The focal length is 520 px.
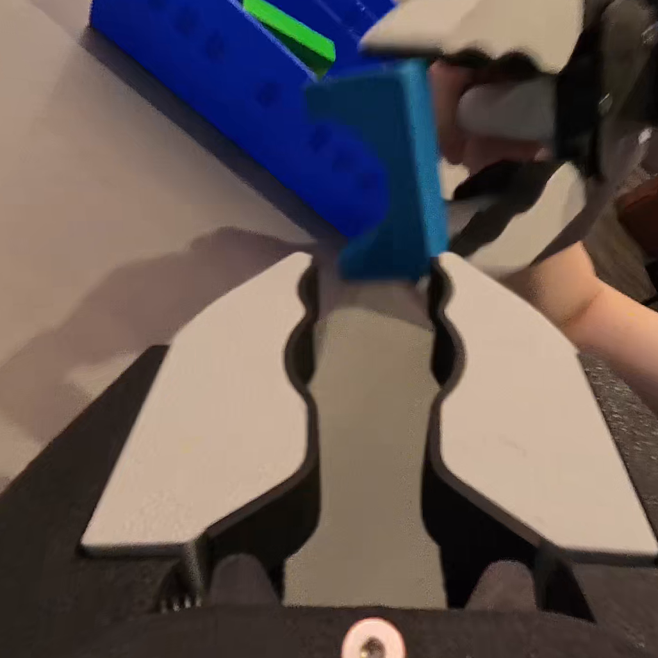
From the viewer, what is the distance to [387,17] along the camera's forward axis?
13.7 cm

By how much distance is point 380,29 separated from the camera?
135 mm

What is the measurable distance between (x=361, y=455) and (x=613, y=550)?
0.309 meters

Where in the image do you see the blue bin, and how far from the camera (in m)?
[196,22], 0.343 m

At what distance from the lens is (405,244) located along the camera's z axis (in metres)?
0.148

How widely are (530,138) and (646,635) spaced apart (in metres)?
0.202

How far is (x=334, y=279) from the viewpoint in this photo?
421 mm

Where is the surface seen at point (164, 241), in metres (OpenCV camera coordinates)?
(-0.103, -0.060, 0.346)

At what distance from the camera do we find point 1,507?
0.072 meters

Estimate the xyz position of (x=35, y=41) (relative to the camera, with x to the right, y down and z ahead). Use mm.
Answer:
(-192, -194, 352)

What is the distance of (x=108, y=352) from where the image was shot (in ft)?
0.983

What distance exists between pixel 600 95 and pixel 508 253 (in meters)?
0.074

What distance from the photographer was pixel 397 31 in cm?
13.5

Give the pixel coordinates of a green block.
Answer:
(289,32)

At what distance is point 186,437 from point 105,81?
375 millimetres

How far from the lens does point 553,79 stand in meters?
0.192
